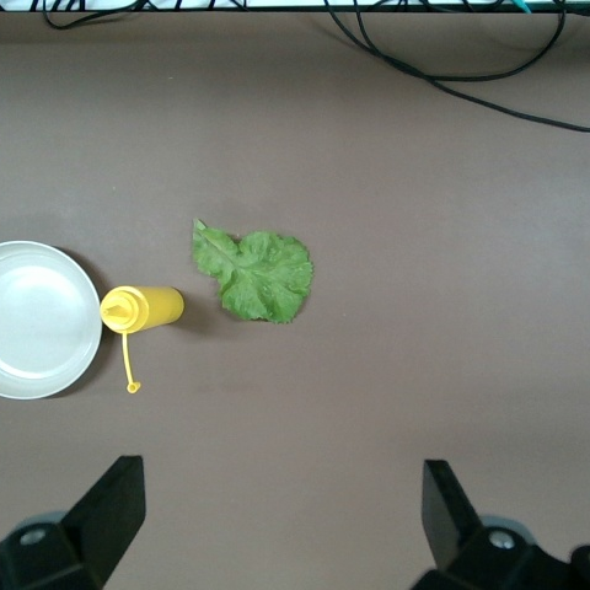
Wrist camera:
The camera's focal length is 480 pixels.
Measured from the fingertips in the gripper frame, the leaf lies 2 inches left, 2 inches up and 17 inches forward.
